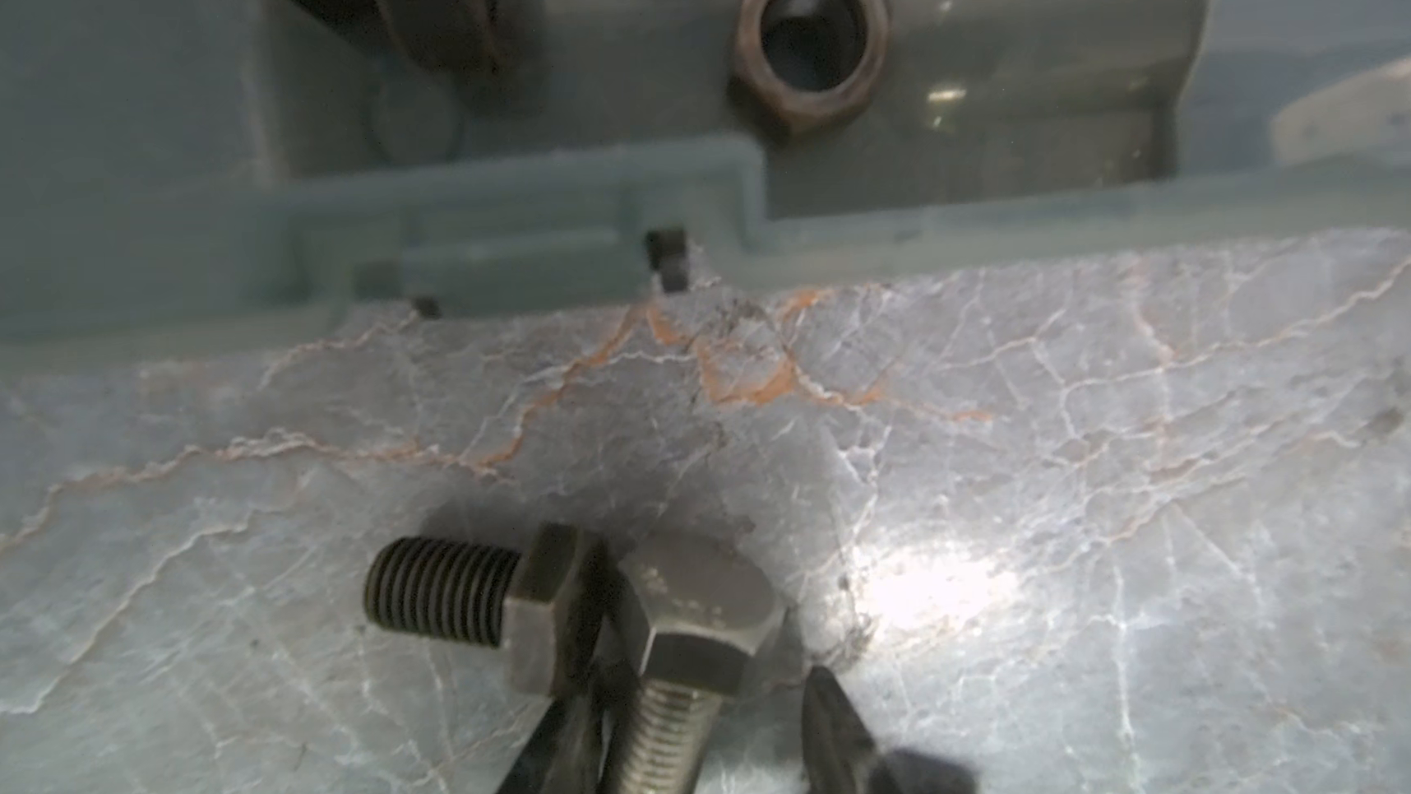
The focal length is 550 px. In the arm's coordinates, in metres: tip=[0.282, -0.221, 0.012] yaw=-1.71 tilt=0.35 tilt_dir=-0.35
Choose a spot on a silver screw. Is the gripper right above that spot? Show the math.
Silver screw: at (701, 610)
Where the gripper would land: (696, 688)
Gap right in the image ≈ -0.001 m
Gap up in the image ≈ 0.022 m
Image right, in the arm's axes = (cos(yaw), sin(yaw)) = (cos(-1.71), sin(-1.71)) = (-0.139, -0.990)
Image up, in the arm's axes = (-sin(yaw), cos(yaw)) = (0.990, -0.139)
Move = gap right × image right + gap up × image up = -0.001 × (-0.139, -0.990) + 0.022 × (0.990, -0.139) = (0.022, -0.002) m
New position = tip + move = (0.282, -0.221) + (0.022, -0.002) = (0.304, -0.223) m
Length of the move = √(0.022² + (-0.002)²) = 0.022 m
Lined up (within 0.02 m)? 0.022 ≥ 0.02, so no
